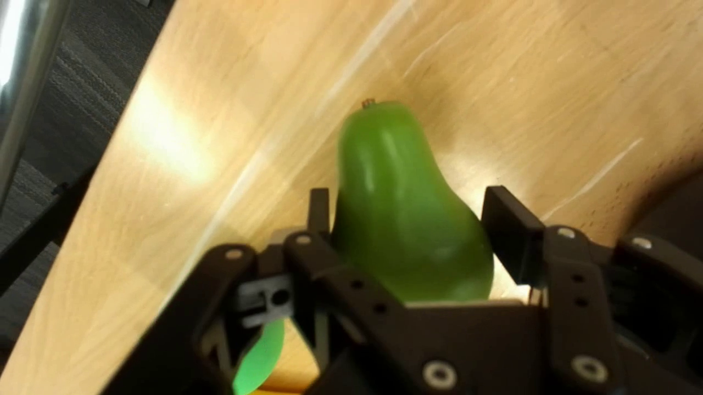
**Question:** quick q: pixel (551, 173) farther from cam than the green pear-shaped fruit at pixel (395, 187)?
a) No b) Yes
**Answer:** b) Yes

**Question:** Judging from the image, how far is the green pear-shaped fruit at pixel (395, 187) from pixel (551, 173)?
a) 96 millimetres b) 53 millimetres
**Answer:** a) 96 millimetres

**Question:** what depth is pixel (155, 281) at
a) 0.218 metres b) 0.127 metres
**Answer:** a) 0.218 metres

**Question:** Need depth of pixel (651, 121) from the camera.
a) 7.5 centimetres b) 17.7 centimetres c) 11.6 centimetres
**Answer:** b) 17.7 centimetres

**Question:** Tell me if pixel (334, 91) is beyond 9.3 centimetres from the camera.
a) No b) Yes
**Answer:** b) Yes

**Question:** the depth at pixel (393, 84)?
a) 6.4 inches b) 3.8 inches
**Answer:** a) 6.4 inches

